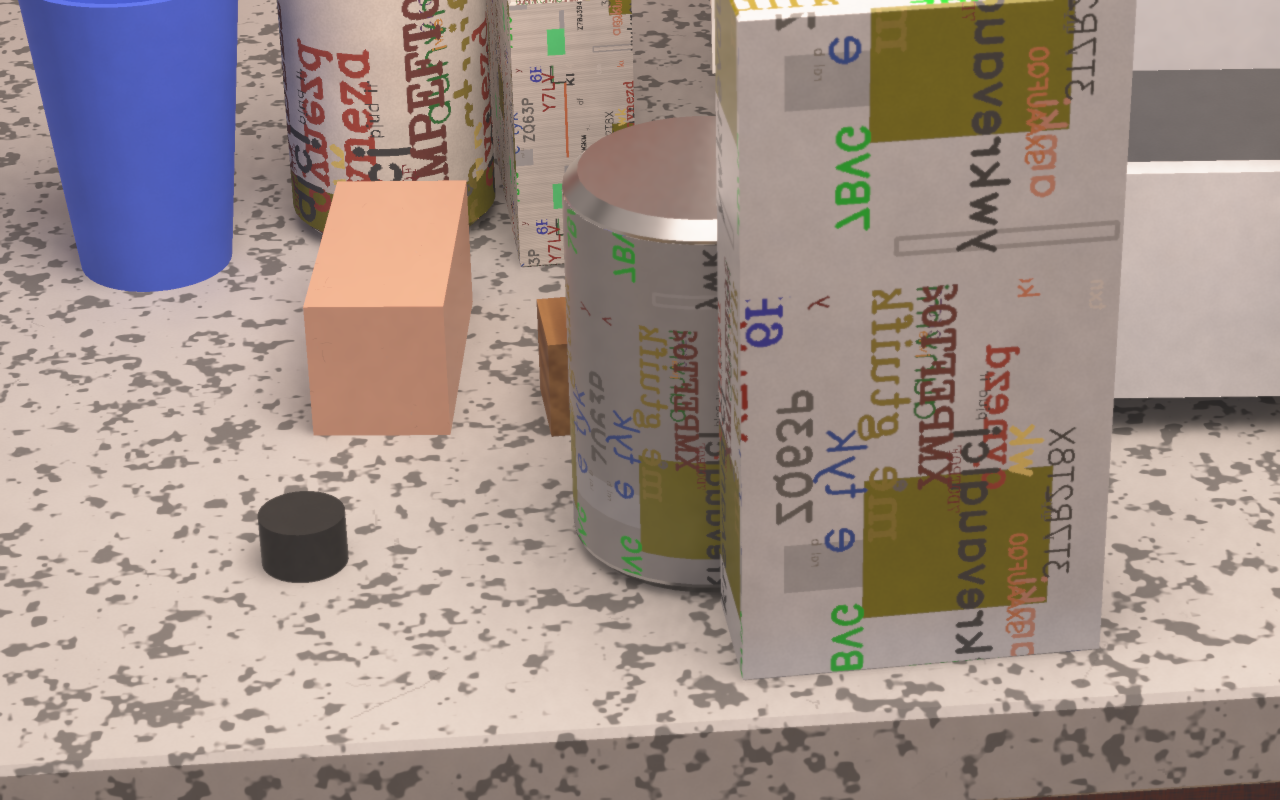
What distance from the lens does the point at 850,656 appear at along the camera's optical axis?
800 mm

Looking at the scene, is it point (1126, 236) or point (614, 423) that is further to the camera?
point (1126, 236)

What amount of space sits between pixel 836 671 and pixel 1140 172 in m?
0.17

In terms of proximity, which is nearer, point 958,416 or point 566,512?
point 958,416

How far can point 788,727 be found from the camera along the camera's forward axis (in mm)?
785

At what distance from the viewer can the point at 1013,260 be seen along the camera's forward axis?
2.466 feet

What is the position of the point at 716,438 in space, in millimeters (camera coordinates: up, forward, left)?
(-10, 811, -20)

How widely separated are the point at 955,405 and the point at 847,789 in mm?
104

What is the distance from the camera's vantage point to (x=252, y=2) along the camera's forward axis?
122.9cm

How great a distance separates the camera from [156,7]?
3.119 feet

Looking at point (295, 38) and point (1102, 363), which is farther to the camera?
point (295, 38)

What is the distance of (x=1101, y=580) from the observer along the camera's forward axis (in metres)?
0.80

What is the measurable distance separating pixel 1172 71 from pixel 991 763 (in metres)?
0.39

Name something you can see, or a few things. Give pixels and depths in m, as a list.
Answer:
- block (389, 309): 0.898 m

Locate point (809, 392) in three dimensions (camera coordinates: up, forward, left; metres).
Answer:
(0.002, 0.762, -0.041)

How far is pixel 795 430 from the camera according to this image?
76.6 cm

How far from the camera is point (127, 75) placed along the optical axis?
3.152 feet

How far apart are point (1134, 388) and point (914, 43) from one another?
0.21 meters
